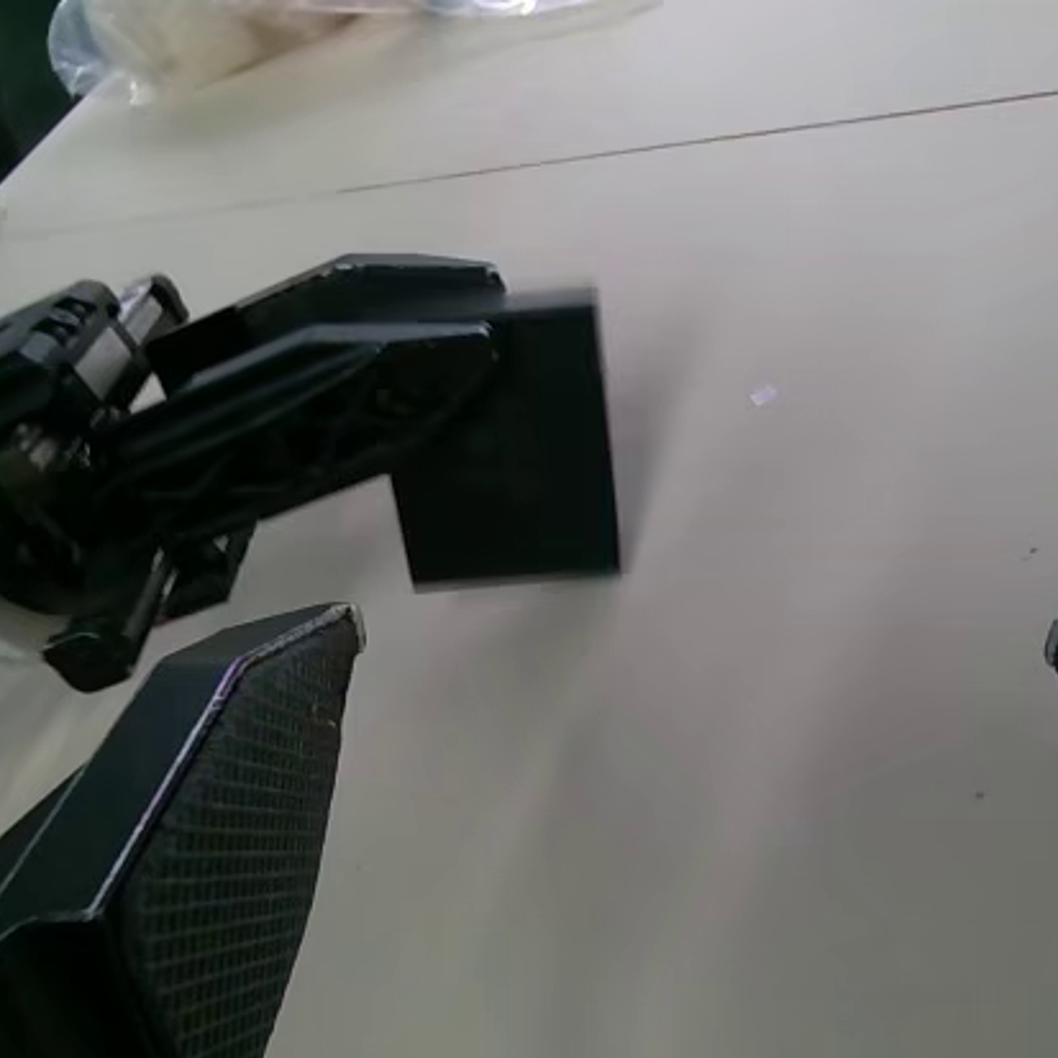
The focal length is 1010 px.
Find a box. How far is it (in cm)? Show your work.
Location: (505, 434)
Edge pixels: (425, 446), (609, 430)
Size in pixels = √((609 - 425)² + (446 - 430)²) = 185 px
True size ≈ 3.4 cm
Distance = focal length · true size / size in pixels = 1010 · 3.4 / 185 = 18.6 cm
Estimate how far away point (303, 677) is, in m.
0.09
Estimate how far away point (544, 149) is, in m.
0.39
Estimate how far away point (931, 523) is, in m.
0.21
